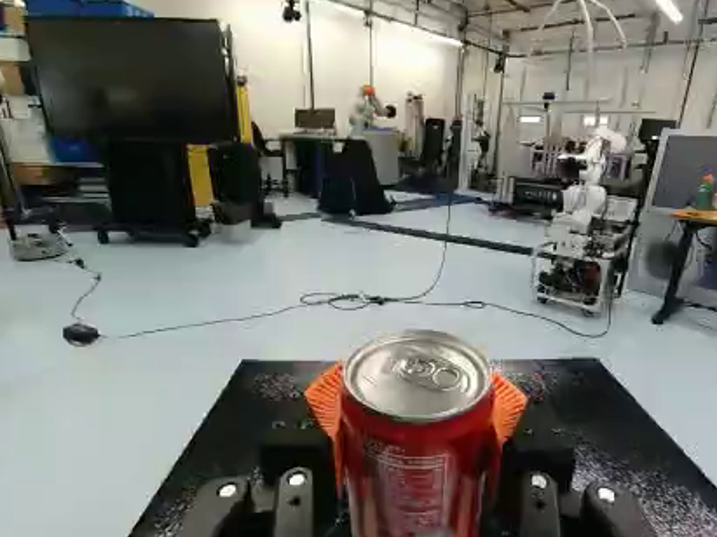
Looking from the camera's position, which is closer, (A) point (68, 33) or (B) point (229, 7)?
(A) point (68, 33)

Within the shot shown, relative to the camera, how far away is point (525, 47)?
7.70 m

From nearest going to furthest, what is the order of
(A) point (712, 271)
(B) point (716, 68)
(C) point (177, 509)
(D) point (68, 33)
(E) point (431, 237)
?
(C) point (177, 509)
(A) point (712, 271)
(D) point (68, 33)
(E) point (431, 237)
(B) point (716, 68)

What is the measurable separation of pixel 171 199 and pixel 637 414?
440.6 cm

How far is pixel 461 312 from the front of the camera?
2674 millimetres

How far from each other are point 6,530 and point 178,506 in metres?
1.33

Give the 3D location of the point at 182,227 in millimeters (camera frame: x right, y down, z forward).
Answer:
(-1637, -360, 4297)

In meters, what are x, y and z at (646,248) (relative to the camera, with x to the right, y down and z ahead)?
(2.205, -0.160, 2.947)

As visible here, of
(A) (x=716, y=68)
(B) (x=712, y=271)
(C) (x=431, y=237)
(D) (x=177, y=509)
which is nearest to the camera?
(D) (x=177, y=509)

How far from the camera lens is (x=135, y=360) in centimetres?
216.2

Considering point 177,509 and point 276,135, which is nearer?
point 177,509

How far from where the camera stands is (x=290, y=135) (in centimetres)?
701.8

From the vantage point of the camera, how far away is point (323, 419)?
15.2 centimetres

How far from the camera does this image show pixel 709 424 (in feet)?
4.91

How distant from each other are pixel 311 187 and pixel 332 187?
1721mm

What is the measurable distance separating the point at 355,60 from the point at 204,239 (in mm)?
4601

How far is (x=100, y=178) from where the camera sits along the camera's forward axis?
533.0 cm

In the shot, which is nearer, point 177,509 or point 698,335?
point 177,509

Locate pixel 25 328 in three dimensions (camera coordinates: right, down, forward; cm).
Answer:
(-181.9, 34.8, 255.1)

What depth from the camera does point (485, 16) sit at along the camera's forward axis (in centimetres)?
783.3

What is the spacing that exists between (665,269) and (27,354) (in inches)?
157.26

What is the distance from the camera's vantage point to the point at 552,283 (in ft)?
9.29

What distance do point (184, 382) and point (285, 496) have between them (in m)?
2.02
